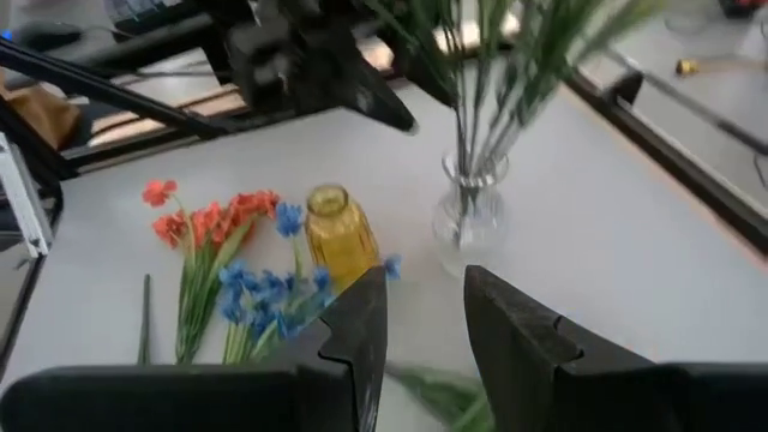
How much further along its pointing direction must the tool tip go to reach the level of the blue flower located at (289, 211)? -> 27.5 cm in the pointing direction.
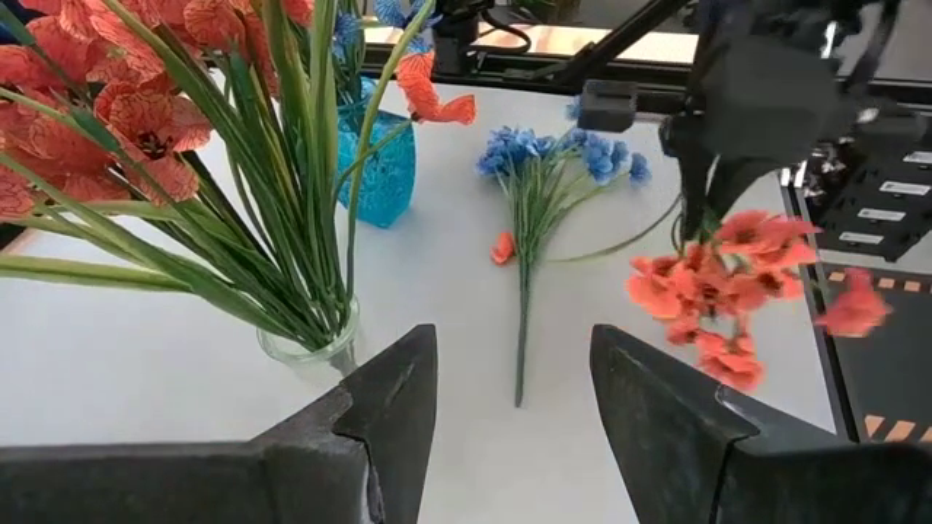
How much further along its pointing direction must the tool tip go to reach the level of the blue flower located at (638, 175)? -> 36.0 cm in the pointing direction.
